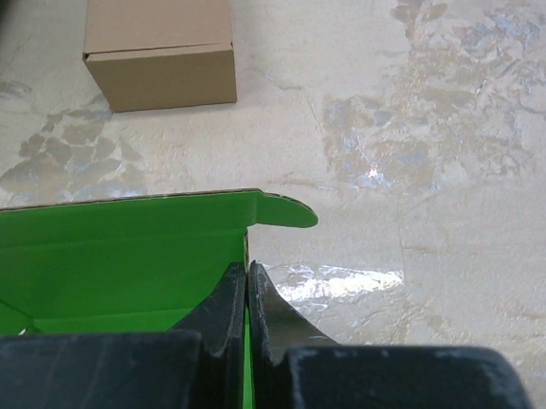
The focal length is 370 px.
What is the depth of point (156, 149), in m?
0.26
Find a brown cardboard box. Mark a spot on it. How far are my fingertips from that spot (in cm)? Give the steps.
Where the fingertips would meet: pixel (246, 273), depth ≈ 14.9 cm
Brown cardboard box: pixel (159, 52), depth ≈ 22.4 cm
Ahead = object depth - fingertip depth = 22.4 - 14.9 = 7.5 cm
Right of the fingertips ≈ -5.3 cm
Down from the fingertips ≈ -12.4 cm
Distance = √(ahead² + right² + down²) = √(7.5² + (-5.3)² + (-12.4)²) = 15.4 cm
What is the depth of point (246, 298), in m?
0.11
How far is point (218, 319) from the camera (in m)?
0.09
